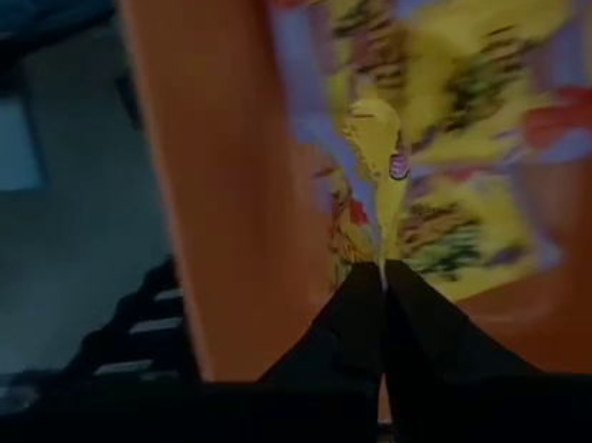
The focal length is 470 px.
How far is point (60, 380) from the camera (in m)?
0.321
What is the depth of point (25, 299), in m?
1.412
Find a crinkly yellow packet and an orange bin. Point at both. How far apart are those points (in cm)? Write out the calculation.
Crinkly yellow packet: pixel (474, 246), depth ≈ 19.0 cm
Orange bin: pixel (564, 315), depth ≈ 19.3 cm
Difference across the image ≈ 4.9 cm
Depth difference = 19.3 - 19.0 = 0.3 cm
Total distance = sqrt(difference across the image^2 + depth difference^2) = sqrt(4.9^2 + 0.3^2) = 4.9 cm
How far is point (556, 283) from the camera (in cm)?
19.3
